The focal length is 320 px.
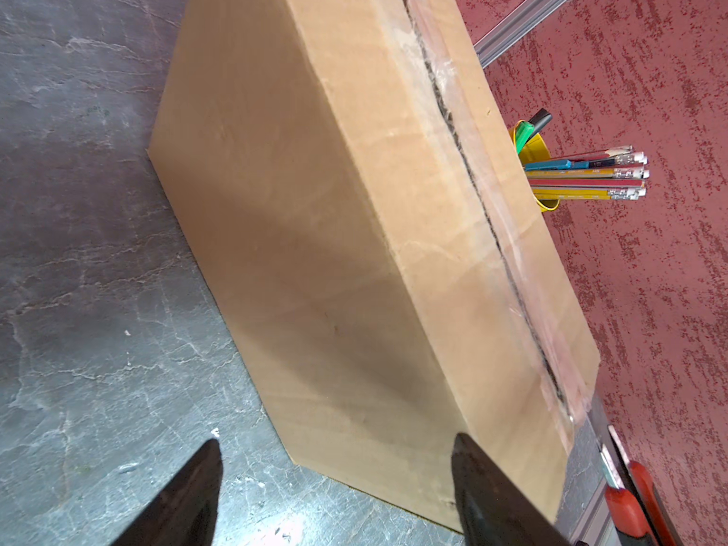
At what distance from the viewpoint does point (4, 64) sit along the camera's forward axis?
0.170m

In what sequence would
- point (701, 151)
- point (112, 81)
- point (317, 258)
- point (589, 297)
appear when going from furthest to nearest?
point (589, 297) → point (701, 151) → point (112, 81) → point (317, 258)

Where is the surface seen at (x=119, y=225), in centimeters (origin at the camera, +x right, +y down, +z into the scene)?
(-15.5, -2.8, 19.1)

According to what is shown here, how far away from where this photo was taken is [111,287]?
18.1cm

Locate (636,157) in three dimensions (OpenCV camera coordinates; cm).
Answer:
(24.4, -9.8, 31.1)

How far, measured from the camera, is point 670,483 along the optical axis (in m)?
0.556

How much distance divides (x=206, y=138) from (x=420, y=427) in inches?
5.80

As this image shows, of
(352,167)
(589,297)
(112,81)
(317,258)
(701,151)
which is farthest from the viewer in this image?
(589,297)

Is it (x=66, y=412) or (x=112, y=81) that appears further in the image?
(x=112, y=81)

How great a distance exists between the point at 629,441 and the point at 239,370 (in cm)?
68.0

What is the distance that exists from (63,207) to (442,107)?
8.45 inches

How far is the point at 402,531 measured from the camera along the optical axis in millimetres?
279

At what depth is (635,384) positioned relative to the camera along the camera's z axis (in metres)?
0.570

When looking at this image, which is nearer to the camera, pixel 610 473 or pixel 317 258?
pixel 317 258

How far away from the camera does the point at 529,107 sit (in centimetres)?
62.5

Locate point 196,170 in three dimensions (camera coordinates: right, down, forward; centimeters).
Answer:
(-8.9, -5.1, 16.3)

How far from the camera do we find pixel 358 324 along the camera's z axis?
0.118m

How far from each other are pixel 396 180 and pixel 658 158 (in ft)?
1.982

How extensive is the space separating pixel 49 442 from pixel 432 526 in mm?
299

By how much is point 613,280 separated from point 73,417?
27.64 inches

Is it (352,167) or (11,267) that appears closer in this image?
(352,167)

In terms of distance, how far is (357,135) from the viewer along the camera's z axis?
0.315 ft

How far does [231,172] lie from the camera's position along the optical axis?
0.140m
